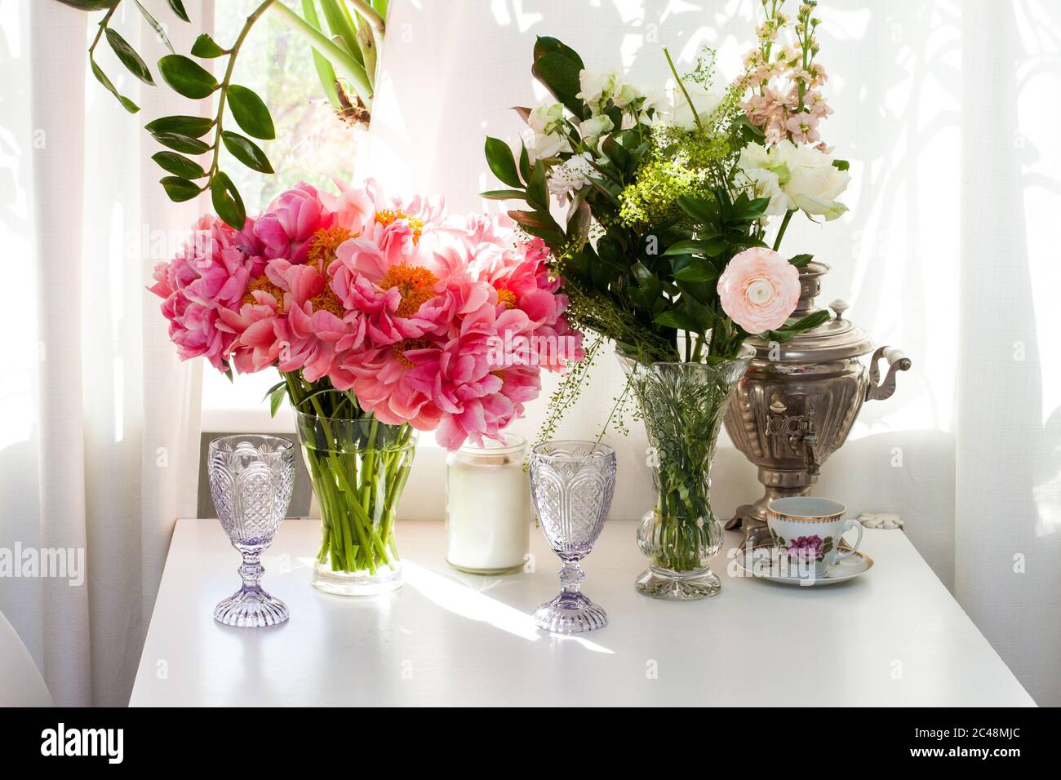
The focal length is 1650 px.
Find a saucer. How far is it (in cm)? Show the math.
Position in the image: (784, 578)
Opposite edges: (736, 565), (867, 571)
Size in pixels = sqrt((867 - 736)**2 + (571 - 565)**2) = 131 px
True size ~ 12.1 cm
Distance from the camera = focal length * true size / size in pixels = 1650 * 12.1 / 131 = 152.4 cm
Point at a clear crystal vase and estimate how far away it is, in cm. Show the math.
Position in the image: (681, 472)
Opposite edges: (677, 600), (688, 364)
Size in pixels = sqrt((688 - 677)**2 + (600 - 364)**2) = 236 px
True size ~ 20.6 cm
Distance from the camera = focal length * true size / size in pixels = 1650 * 20.6 / 236 = 144.0 cm
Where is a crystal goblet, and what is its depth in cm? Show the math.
Position in the image: (571, 523)
Opposite edges: (571, 631), (573, 440)
Size in pixels = sqrt((573 - 571)**2 + (631 - 440)**2) = 191 px
True size ~ 16.2 cm
Distance from the camera = focal length * true size / size in pixels = 1650 * 16.2 / 191 = 139.9 cm
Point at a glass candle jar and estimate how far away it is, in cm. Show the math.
Position in the image: (488, 507)
Opposite edges: (485, 573), (490, 440)
Size in pixels = sqrt((490 - 485)**2 + (573 - 440)**2) = 133 px
True size ~ 12.3 cm
Distance from the camera = focal length * true size / size in pixels = 1650 * 12.3 / 133 = 152.6 cm
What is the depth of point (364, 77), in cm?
164.7
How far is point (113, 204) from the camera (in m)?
1.612
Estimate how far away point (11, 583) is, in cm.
164.6
